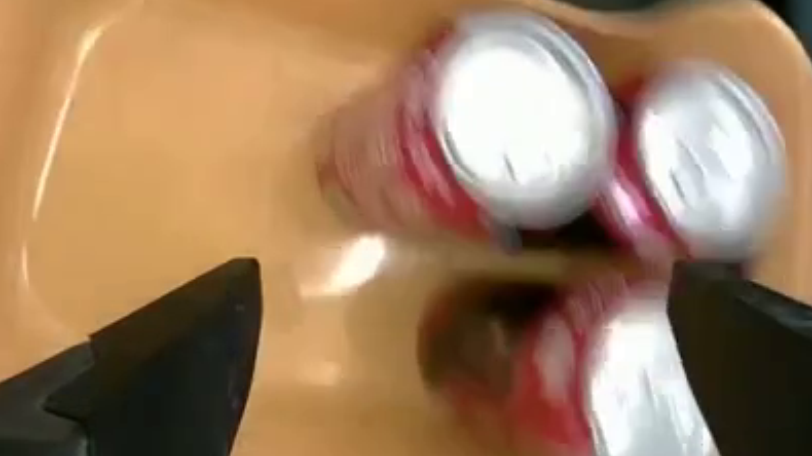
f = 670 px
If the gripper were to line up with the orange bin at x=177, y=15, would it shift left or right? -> left
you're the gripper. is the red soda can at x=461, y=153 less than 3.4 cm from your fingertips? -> no
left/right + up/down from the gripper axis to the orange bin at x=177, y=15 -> 9.9 cm to the left and 2.3 cm up
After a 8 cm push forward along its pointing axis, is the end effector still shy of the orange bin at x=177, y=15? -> yes
